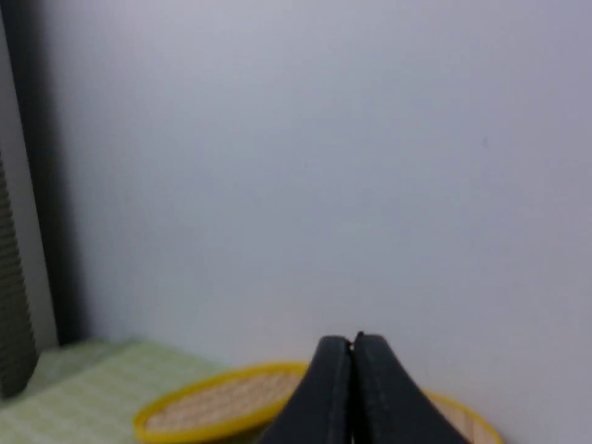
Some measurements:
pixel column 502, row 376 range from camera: 68.5 cm.
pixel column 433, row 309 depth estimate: 71.7 cm.
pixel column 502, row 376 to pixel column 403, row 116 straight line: 34.6 cm.
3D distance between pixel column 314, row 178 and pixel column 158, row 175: 32.2 cm.
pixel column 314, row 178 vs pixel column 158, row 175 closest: Pixel column 314, row 178.
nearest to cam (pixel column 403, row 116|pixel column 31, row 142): Pixel column 403, row 116.
